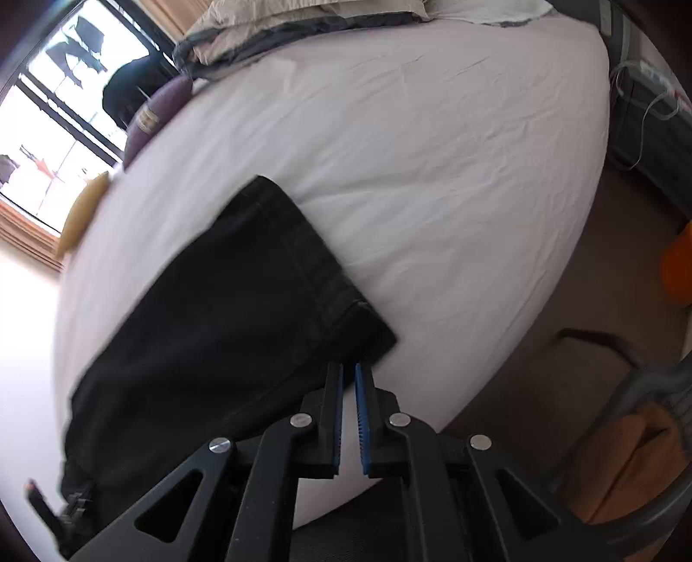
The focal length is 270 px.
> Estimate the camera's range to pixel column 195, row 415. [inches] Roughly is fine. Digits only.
6
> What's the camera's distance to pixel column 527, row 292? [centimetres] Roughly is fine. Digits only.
13
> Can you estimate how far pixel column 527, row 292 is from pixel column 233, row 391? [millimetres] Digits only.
191
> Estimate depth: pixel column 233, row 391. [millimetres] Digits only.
155
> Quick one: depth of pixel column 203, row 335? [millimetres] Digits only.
170
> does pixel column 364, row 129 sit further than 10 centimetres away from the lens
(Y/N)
Y
